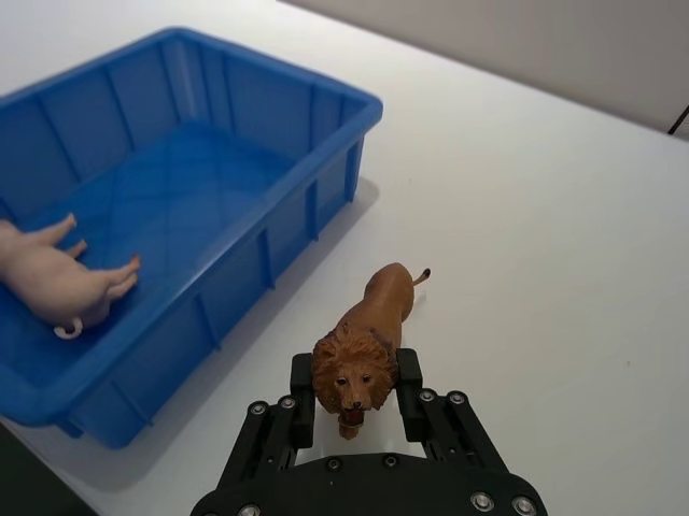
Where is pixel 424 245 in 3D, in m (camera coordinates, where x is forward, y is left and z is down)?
(0.284, -0.055, -0.009)

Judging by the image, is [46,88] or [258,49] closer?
[46,88]

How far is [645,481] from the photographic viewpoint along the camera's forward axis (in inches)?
7.62

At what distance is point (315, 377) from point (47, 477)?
0.417 ft

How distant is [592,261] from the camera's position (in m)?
0.286

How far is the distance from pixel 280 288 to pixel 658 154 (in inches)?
14.38

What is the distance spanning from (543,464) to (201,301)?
173 millimetres

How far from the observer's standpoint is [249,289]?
0.742 feet

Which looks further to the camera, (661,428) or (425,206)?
(425,206)

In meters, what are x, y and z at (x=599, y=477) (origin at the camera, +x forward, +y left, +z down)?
(0.193, -0.118, 0.101)

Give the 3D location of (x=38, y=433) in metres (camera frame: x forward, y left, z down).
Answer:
(0.189, 0.137, 0.079)

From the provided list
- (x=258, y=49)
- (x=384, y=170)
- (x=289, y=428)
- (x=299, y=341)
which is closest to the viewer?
(x=289, y=428)

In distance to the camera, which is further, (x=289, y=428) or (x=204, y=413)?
(x=204, y=413)

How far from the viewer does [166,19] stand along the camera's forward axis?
48.6 centimetres

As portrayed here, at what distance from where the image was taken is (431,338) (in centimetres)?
23.7

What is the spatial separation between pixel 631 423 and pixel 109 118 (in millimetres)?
359

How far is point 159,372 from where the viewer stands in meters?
0.183

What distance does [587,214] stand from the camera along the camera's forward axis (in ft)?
1.043

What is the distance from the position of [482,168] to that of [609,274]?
0.411 feet

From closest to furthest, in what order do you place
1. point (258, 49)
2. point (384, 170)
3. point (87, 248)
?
point (87, 248)
point (384, 170)
point (258, 49)

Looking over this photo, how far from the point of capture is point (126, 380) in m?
0.163

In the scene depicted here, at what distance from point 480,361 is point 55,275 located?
0.722ft

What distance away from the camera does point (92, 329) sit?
220mm
